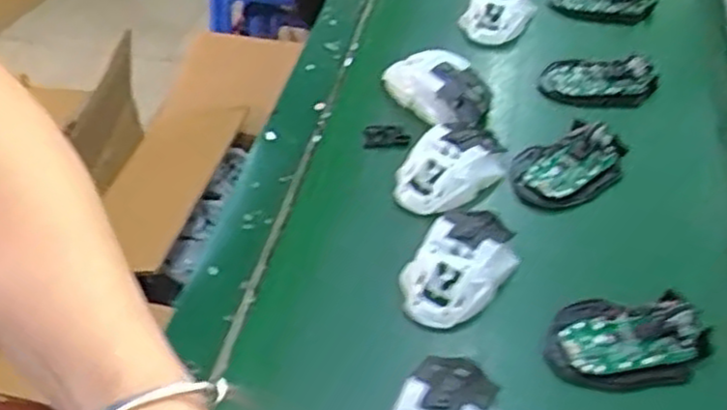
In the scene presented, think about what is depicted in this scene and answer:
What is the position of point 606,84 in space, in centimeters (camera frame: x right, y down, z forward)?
(23.6, -11.7, 74.0)

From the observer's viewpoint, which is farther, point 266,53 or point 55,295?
point 266,53

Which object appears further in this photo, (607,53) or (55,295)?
(607,53)

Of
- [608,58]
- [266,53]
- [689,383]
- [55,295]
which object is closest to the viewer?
[55,295]

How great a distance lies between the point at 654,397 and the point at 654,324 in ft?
0.169

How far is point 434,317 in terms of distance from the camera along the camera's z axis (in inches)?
21.93

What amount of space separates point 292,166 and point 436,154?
129 millimetres

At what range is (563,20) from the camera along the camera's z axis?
2.725 feet

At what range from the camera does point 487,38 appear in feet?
2.635

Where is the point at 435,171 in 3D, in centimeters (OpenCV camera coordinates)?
(6.0, -2.8, 63.5)

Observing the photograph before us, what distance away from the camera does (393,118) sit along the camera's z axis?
70.9 cm

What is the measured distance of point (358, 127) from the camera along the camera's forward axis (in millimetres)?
709

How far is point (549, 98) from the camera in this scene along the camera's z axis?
739 mm

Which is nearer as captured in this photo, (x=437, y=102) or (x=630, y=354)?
(x=630, y=354)

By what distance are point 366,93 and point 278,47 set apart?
100.9 cm

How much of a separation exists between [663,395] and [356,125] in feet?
1.145

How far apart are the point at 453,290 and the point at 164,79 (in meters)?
1.512

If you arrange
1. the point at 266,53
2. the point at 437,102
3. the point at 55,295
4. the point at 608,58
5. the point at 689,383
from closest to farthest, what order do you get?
the point at 55,295 → the point at 689,383 → the point at 437,102 → the point at 608,58 → the point at 266,53

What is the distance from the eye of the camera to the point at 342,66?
78.8 centimetres

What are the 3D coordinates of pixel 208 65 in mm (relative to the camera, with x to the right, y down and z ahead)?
(-378, -340, 1859)

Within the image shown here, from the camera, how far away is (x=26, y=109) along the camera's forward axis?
32.3 centimetres

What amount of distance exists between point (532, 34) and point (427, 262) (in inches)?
14.08

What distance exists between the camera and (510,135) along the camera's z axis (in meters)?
0.695
